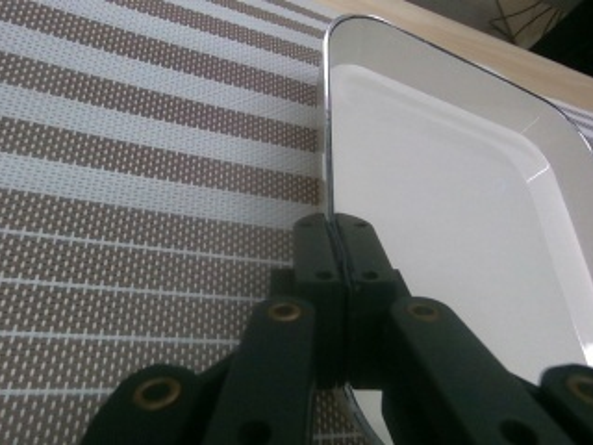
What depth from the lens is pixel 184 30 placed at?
15.3 centimetres

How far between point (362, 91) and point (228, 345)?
118 mm

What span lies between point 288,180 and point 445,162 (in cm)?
7.5

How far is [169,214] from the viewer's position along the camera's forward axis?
12.2 centimetres

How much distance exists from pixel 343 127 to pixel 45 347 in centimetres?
12.2

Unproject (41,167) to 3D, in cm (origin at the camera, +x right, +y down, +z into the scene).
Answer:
(-7.3, -1.6, 11.3)

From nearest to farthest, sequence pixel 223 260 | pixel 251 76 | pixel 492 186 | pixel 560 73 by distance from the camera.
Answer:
pixel 223 260 < pixel 251 76 < pixel 492 186 < pixel 560 73

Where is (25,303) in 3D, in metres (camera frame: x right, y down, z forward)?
(-0.068, 0.020, 0.098)

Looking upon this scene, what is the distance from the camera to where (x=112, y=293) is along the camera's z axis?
10.7 cm

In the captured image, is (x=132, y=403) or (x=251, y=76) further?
(x=251, y=76)

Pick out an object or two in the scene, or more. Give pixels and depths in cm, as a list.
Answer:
- square white dish (462,212): 16.7 cm

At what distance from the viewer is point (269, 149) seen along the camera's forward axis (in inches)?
5.81

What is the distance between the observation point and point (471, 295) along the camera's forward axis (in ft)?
0.487

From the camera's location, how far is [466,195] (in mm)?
172

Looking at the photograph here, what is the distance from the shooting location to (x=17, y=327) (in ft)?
0.314

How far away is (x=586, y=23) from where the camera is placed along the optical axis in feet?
3.495

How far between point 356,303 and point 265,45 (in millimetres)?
132

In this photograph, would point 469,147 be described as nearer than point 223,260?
No
